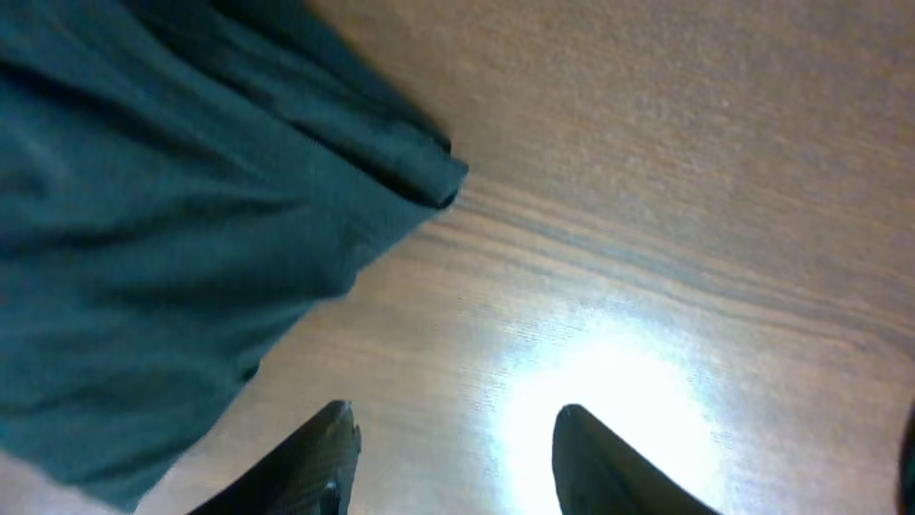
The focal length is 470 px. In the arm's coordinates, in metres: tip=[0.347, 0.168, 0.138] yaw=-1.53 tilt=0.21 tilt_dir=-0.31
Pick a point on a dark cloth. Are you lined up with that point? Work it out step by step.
Dark cloth: pixel (223, 165)
Spot straight below the gripper: (433, 259)
Error right in the picture ≈ -0.096 m
Error up in the picture ≈ 0.047 m
Picture right, in the arm's axes = (cos(yaw), sin(yaw)) = (cos(-1.53), sin(-1.53)) = (0.041, -0.999)
Picture up, in the arm's axes = (-sin(yaw), cos(yaw)) = (0.999, 0.041)
Move = error right · picture right + error up · picture up = -0.096 · (0.041, -0.999) + 0.047 · (0.999, 0.041) = (0.043, 0.098) m
Goal = tip + move = (0.347, 0.168) + (0.043, 0.098) = (0.390, 0.266) m
Distance to move = √(0.043² + 0.098²) = 0.107 m
Lined up (within 0.02 m)? 0.107 ≥ 0.02, so no
